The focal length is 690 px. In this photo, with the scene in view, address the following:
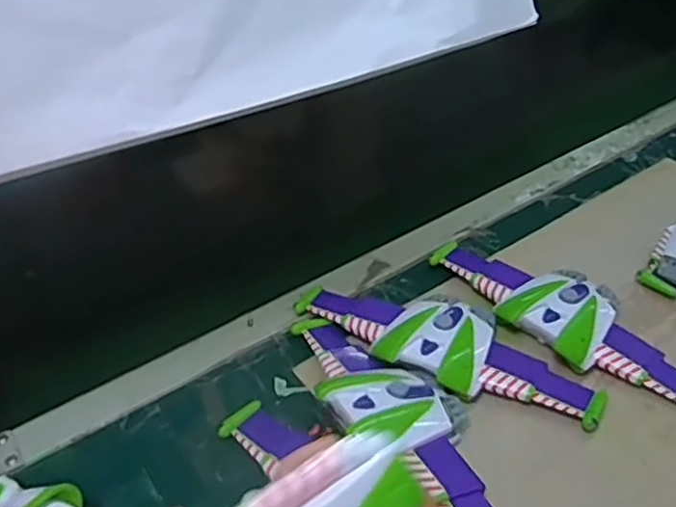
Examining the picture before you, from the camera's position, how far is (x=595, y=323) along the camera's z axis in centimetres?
61.7

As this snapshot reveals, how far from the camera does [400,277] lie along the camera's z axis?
0.707 metres

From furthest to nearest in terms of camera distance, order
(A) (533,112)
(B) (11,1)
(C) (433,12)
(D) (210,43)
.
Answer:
(A) (533,112), (C) (433,12), (D) (210,43), (B) (11,1)

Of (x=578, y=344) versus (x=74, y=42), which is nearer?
(x=74, y=42)

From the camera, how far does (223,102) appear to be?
1.579ft

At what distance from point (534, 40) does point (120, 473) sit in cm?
133.0

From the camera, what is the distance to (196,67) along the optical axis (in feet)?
1.530

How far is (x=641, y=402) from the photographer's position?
0.572 m

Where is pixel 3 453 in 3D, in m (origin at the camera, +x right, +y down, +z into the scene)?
(-0.267, 0.160, 0.566)

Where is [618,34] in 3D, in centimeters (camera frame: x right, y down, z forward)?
(58.1, -45.3, 139.7)

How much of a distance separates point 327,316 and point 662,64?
3.579 feet

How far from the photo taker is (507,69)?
162.1cm

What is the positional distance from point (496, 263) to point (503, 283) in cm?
3.5

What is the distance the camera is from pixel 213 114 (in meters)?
0.479

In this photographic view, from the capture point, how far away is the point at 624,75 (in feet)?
4.746

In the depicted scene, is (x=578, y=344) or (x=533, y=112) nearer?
(x=578, y=344)

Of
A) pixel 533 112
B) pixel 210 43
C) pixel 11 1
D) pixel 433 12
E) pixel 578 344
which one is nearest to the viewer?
pixel 11 1

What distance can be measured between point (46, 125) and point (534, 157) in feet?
4.722

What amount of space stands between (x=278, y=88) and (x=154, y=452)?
308 millimetres

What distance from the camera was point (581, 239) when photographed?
2.504 ft

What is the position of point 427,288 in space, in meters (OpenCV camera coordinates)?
(0.092, 0.036, 0.695)

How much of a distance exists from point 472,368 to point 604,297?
0.538 ft
